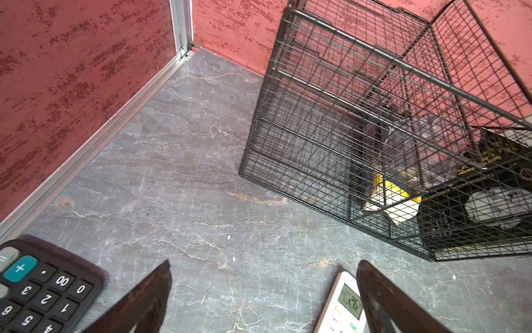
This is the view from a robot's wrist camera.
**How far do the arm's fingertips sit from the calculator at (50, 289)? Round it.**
26 centimeters.

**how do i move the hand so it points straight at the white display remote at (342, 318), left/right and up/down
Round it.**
Approximately 11 centimeters right and 20 centimeters down.

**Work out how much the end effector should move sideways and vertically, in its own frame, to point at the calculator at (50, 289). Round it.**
Shift 22 centimeters left and 11 centimeters down.

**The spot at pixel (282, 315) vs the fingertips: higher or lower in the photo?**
In the photo, the spot at pixel (282, 315) appears lower than the fingertips.

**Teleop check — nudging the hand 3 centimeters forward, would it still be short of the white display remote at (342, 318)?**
Yep

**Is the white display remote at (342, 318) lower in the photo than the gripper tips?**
Yep.

